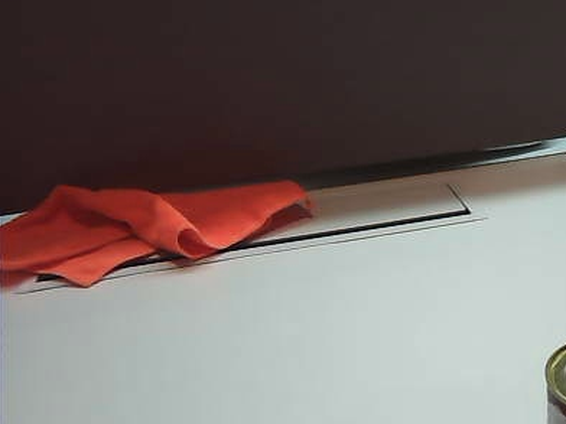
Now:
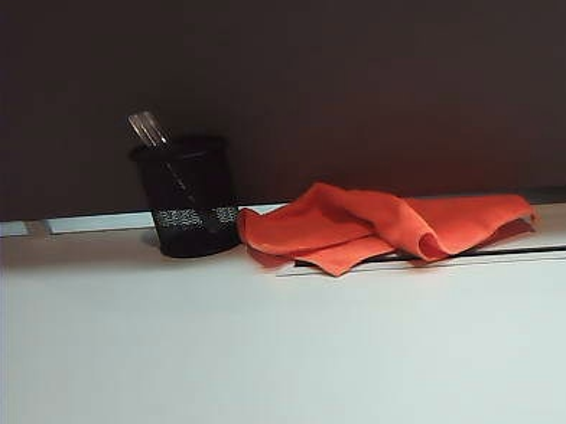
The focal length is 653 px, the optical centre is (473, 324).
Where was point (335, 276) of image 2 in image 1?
[85, 286]
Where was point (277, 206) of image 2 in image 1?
[15, 216]
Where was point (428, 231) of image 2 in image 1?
[187, 227]
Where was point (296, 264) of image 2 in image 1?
[39, 278]
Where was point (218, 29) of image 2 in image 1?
out of view
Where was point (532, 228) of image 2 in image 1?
[309, 213]
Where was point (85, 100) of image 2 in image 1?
out of view
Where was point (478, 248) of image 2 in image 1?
[250, 240]
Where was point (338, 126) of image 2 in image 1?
[74, 120]
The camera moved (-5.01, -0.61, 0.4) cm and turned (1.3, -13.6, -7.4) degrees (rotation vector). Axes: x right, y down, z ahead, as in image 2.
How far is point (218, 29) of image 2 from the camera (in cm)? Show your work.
Match in image 1: out of view, so can't triangulate
Estimated depth ≈ 62.2 cm
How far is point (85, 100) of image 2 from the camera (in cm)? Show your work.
Match in image 1: out of view, so can't triangulate
Estimated depth ≈ 65.8 cm
